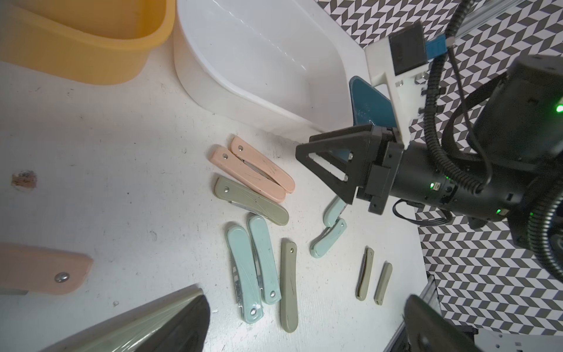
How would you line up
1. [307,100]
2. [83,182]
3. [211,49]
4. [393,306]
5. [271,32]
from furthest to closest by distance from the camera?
[393,306] > [307,100] > [271,32] > [211,49] > [83,182]

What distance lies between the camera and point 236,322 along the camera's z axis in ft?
0.669

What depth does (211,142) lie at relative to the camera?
0.220m

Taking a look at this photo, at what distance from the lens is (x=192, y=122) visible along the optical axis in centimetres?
20.9

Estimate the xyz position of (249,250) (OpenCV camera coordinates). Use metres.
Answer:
(-0.055, 0.065, 0.221)

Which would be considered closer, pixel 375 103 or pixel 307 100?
pixel 307 100

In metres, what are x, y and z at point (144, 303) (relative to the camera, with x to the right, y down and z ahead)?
(-0.124, 0.086, 0.157)

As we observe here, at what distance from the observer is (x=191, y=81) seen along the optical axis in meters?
0.189

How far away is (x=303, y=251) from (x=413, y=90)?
22.4cm

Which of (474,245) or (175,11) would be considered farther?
(474,245)

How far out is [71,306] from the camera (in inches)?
5.18

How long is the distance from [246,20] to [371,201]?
27.9 cm

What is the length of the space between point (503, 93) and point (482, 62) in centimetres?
68.7

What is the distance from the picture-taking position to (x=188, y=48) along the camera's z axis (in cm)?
16.0

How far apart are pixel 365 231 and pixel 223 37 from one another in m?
0.398

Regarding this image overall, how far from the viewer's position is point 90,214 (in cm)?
14.5

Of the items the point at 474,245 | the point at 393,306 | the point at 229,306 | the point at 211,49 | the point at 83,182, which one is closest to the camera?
the point at 83,182

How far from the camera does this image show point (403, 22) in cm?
57.4

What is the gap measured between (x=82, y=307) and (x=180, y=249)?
65 millimetres

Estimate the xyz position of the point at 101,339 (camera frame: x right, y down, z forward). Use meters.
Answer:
(-0.136, 0.097, 0.135)

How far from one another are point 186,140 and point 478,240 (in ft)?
2.727

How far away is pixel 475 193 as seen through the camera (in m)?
0.164

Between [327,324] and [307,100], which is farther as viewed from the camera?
[307,100]
